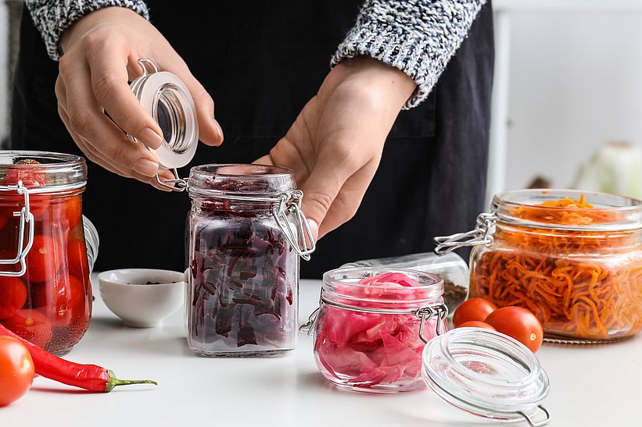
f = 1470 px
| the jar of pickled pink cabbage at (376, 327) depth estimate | 808 millimetres |
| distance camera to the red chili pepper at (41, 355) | 792 millimetres |
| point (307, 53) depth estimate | 1146 millimetres |
